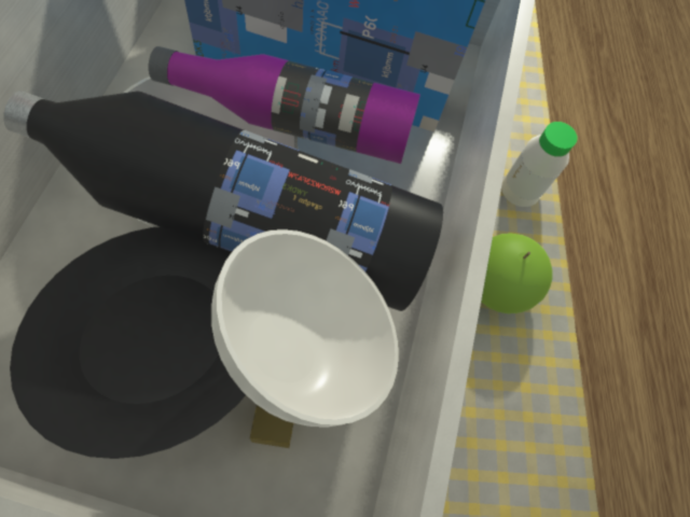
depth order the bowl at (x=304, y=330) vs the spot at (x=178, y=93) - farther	spot at (x=178, y=93)
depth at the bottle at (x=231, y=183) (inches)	14.0
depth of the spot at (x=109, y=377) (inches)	14.7
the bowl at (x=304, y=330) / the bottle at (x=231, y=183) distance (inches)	4.3
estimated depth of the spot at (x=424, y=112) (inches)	22.4
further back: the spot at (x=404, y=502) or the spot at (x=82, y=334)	spot at (x=82, y=334)
